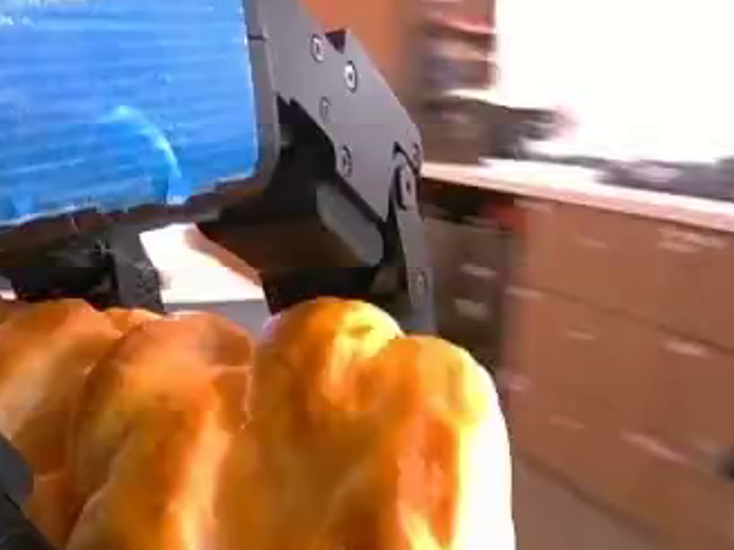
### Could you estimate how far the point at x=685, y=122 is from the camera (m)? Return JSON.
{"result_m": 2.61}

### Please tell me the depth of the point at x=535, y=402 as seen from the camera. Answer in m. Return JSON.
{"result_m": 2.60}

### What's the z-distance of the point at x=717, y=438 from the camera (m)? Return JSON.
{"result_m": 2.05}

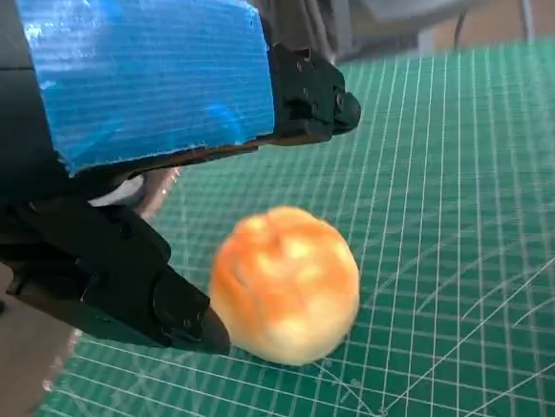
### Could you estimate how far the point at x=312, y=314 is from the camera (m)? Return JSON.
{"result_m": 0.16}

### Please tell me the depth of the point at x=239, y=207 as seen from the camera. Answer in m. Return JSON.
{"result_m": 0.26}

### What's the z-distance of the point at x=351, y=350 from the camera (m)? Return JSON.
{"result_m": 0.18}

